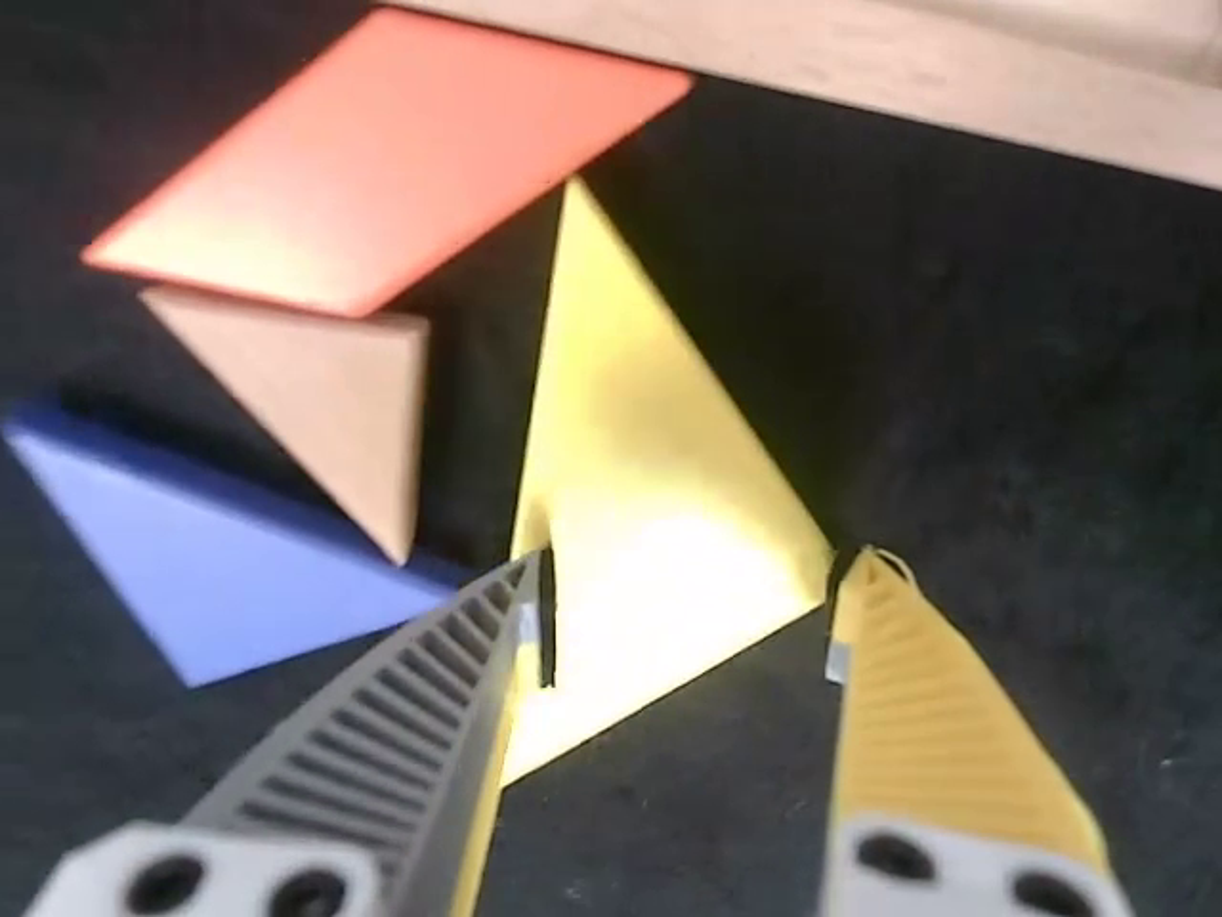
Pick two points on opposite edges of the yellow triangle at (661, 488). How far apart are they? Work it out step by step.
Real size ≈ 3.9 cm
Opposite edges: (524, 481), (799, 496)
Apparent size = √((799 − 524)² + (496 − 481)²) = 275 px
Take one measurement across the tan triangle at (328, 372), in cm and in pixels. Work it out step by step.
Real size ≈ 2.4 cm
Opposite edges: (268, 431), (388, 315)
Apparent size = √((388 − 268)² + (431 − 315)²) = 167 px
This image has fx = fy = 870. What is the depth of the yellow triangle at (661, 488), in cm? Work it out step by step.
Depth = focal length × real size ÷ apparent size = 870 × 3.9 ÷ 275 = 12.3 cm
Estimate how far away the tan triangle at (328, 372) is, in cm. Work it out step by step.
Depth = focal length × real size ÷ apparent size = 870 × 2.4 ÷ 167 = 12.5 cm
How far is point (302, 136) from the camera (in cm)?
10.6
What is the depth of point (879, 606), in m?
0.113
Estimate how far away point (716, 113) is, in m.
0.105
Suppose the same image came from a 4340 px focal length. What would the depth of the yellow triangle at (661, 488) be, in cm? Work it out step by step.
Depth = focal length × real size ÷ apparent size = 4340 × 3.9 ÷ 275 = 61.5 cm
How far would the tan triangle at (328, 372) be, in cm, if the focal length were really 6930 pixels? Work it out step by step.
Depth = focal length × real size ÷ apparent size = 6930 × 2.4 ÷ 167 = 99.6 cm
